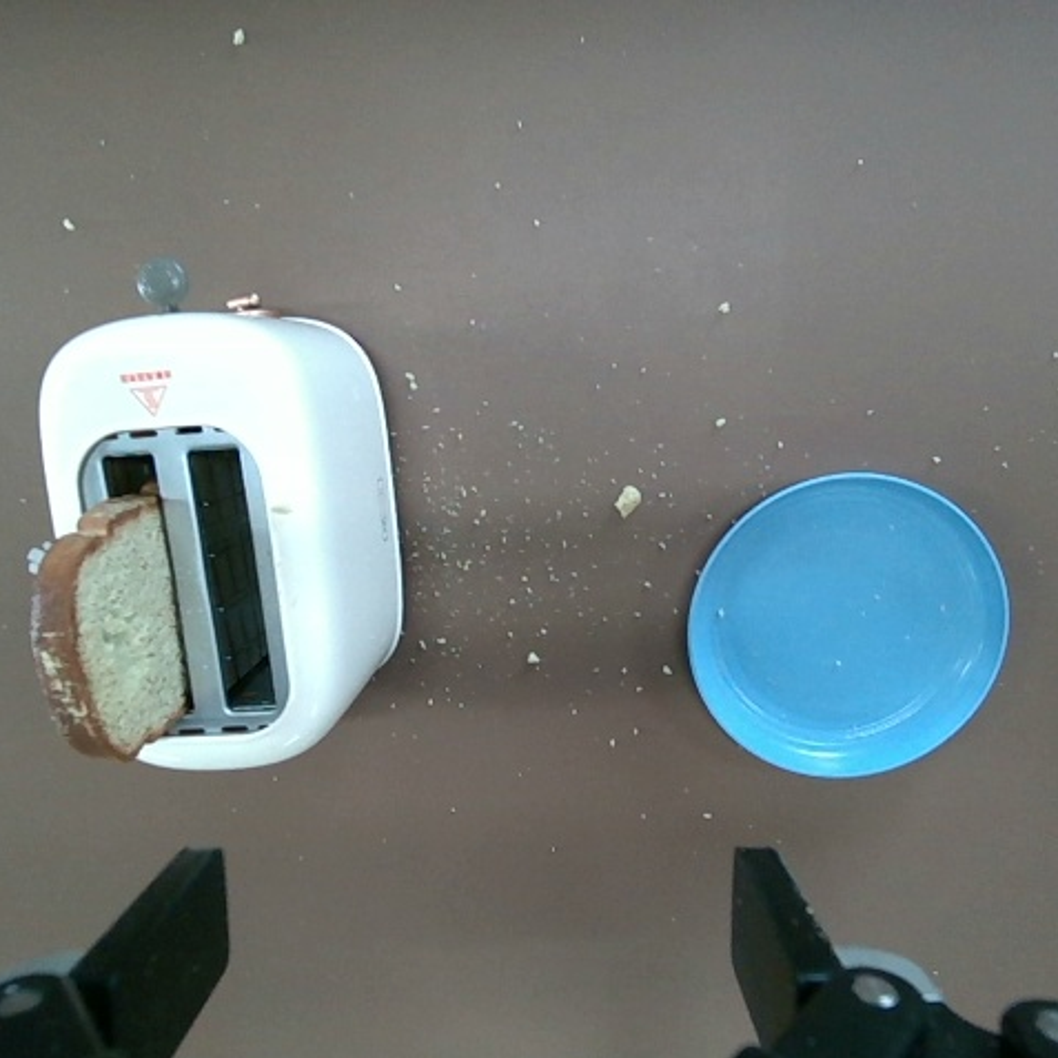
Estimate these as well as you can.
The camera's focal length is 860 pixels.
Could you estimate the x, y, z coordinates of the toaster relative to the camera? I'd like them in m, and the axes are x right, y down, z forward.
(-0.129, -0.057, 0.388)
